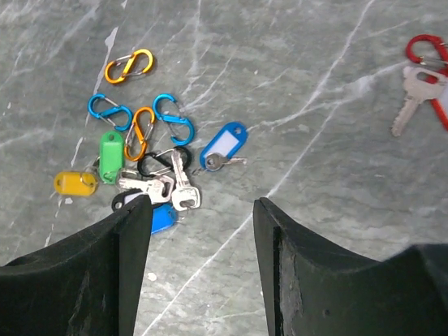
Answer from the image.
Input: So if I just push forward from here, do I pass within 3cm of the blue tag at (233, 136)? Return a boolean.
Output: false
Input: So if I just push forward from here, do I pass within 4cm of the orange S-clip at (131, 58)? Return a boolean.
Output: false
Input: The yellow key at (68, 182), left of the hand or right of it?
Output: left
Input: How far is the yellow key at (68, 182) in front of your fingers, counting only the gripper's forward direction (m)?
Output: 0.100m
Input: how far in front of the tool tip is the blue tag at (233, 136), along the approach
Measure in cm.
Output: 10.6cm
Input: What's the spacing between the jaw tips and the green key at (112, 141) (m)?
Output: 0.177m
